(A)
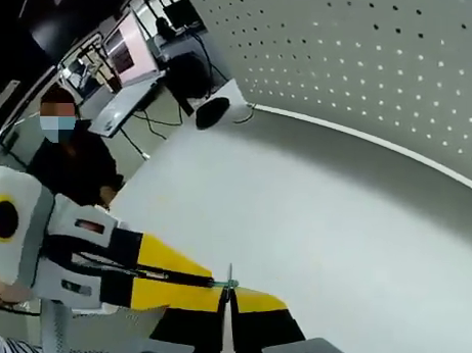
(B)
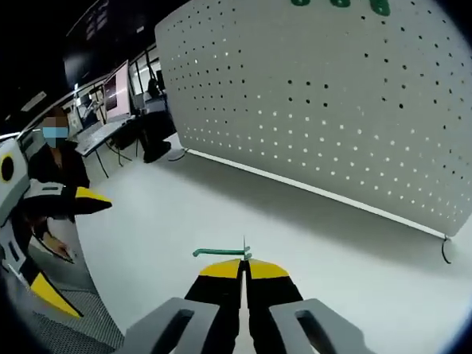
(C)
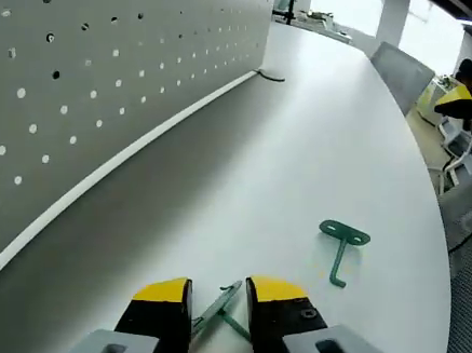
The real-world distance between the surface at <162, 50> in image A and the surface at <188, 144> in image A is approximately 271.2 cm.
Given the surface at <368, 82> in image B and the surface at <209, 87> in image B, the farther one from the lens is the surface at <209, 87> in image B.
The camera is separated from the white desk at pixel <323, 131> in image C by 29.0 cm.
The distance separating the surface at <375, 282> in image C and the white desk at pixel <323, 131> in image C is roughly 20.4 cm.
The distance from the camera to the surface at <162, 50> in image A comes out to 245.1 cm.
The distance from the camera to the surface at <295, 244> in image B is 20.3 cm.
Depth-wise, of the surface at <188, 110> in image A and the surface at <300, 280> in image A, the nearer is the surface at <300, 280> in image A.
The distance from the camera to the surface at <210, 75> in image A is 232.4 cm.
